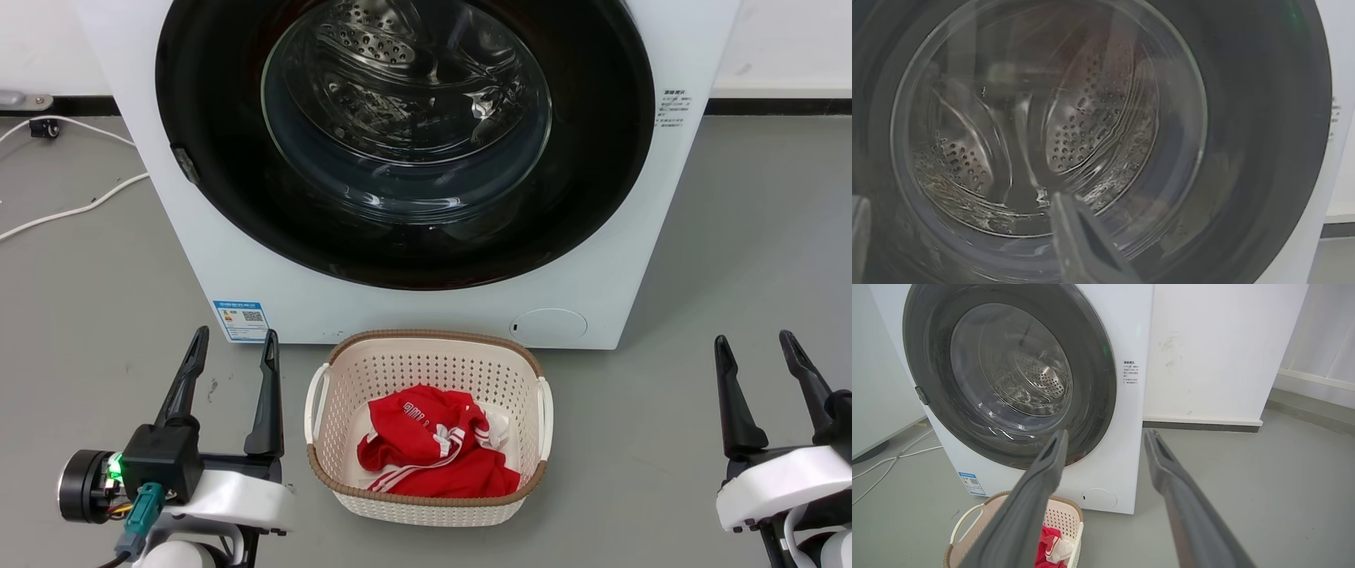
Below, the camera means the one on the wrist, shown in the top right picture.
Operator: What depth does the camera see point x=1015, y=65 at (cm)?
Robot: 46.0 cm
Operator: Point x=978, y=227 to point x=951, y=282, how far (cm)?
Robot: 7.6 cm
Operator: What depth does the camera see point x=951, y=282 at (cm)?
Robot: 45.7 cm
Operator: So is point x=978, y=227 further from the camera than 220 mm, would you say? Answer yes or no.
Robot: yes
